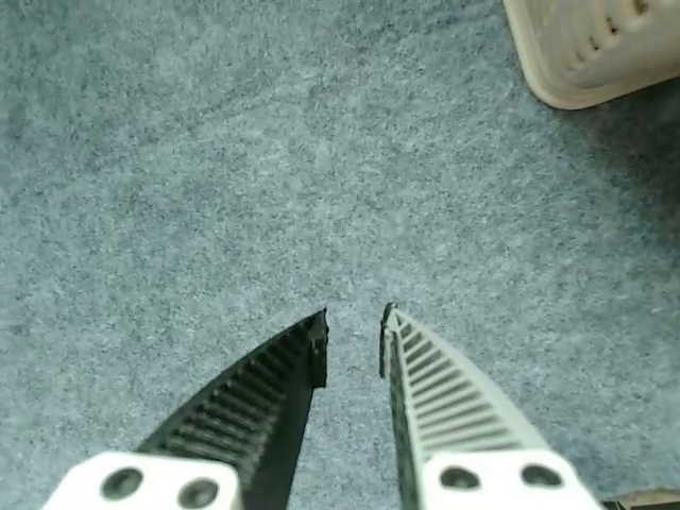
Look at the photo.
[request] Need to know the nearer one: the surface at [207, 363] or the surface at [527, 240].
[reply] surface at [527, 240]
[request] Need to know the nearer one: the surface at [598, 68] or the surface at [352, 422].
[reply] surface at [598, 68]
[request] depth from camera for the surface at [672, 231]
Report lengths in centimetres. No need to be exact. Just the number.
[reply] 18
